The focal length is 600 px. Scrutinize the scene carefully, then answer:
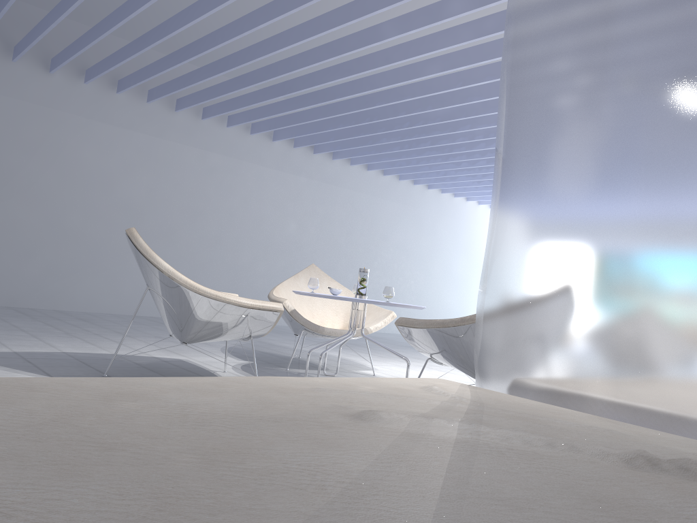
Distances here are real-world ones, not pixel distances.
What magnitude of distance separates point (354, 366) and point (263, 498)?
4.27 meters

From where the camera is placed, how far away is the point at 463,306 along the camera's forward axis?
35.8ft

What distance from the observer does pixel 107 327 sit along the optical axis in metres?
5.34

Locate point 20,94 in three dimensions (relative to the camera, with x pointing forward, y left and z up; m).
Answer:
(6.13, 3.33, 1.69)

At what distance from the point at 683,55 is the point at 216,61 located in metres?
5.17

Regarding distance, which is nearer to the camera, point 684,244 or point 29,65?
point 684,244

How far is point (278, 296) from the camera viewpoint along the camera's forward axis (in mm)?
4404

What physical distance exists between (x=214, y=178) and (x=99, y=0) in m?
2.40

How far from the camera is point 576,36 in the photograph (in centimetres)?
135

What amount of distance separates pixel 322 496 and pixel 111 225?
686 cm

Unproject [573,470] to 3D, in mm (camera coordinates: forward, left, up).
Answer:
(625, -233, -216)

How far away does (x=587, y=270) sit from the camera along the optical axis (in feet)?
4.16

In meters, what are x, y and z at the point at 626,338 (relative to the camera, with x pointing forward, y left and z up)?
(1.20, -0.55, -0.15)

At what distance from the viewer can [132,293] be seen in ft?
22.8

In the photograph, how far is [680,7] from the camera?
1205 mm

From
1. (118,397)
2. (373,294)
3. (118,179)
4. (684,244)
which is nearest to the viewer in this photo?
(118,397)

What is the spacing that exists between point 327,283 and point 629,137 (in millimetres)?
3625

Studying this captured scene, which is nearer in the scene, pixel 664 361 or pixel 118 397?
pixel 118 397

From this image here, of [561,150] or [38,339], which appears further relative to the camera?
[38,339]

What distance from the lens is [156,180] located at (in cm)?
709

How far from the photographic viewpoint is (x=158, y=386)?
0.83 metres

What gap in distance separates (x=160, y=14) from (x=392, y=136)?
292 cm

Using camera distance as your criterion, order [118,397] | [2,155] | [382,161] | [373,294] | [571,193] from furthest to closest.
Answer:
[373,294]
[382,161]
[2,155]
[571,193]
[118,397]
